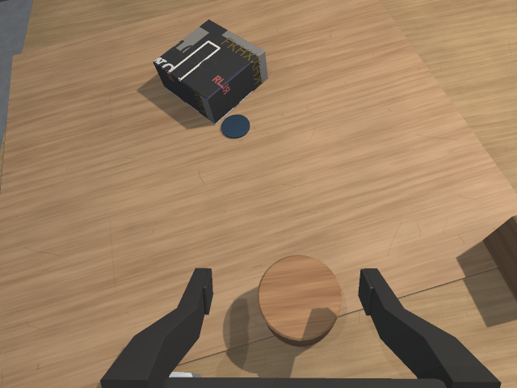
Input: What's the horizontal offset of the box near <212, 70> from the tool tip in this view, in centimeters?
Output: left by 5.1
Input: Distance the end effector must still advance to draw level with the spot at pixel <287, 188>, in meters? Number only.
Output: 0.107
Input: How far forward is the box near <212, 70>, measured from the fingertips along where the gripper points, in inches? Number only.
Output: 6.2
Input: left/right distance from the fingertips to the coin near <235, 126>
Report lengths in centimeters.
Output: left by 3.4
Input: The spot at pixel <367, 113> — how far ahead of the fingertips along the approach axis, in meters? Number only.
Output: 0.151
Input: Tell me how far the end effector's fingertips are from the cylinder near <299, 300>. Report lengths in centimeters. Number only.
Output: 3.1
